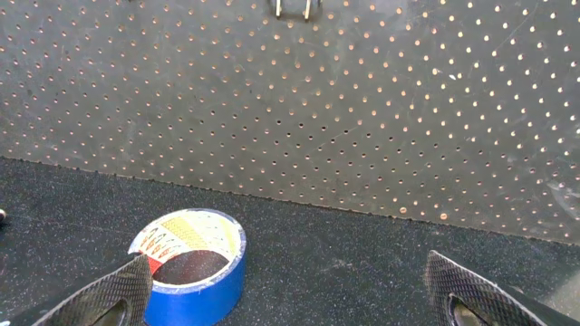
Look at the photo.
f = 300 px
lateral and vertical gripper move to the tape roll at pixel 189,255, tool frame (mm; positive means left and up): (+99, -141)
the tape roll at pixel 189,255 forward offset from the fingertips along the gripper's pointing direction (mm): 138
